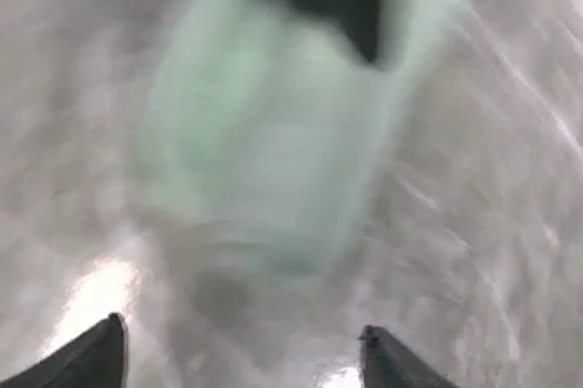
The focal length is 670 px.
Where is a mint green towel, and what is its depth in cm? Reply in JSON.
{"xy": [269, 129], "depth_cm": 28.4}
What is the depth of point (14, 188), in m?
0.274
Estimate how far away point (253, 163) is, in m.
0.283
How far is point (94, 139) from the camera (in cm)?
27.8
